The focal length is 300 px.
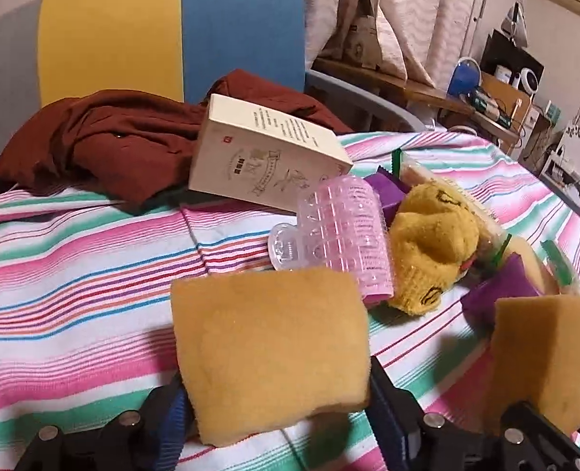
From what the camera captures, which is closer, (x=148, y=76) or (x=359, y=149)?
(x=359, y=149)

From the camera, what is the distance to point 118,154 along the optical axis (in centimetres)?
18.1

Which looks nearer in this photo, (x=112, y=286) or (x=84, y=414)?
(x=84, y=414)

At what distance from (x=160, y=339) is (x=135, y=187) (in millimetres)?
109

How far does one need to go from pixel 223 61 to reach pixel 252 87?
31.2cm

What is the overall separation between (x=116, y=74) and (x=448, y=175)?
29.00 inches

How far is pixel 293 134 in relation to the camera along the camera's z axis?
0.180 metres

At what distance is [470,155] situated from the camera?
1.405 feet

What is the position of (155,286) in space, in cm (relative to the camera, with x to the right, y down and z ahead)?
(-7.2, 2.5, 14.4)

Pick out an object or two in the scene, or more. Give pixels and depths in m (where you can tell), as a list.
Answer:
- striped tablecloth [47, 283]: 0.134 m
- white box [268, 158]: 0.175 m
- short yellow sponge [268, 350]: 0.088 m
- chair [172, 32]
- pink hair roller [348, 239]: 0.140 m
- maroon cloth [114, 143]: 0.183 m

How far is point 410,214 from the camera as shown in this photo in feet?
0.501

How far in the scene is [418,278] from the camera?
0.463 feet

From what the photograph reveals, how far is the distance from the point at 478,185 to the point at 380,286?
1.002 feet

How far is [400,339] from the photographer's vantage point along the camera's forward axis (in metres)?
0.142

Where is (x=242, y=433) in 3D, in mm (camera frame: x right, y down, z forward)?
(-15, 64, 80)

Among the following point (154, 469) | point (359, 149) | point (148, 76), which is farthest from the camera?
point (148, 76)

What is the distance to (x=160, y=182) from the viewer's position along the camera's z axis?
0.598 ft

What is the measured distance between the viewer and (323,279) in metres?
0.105
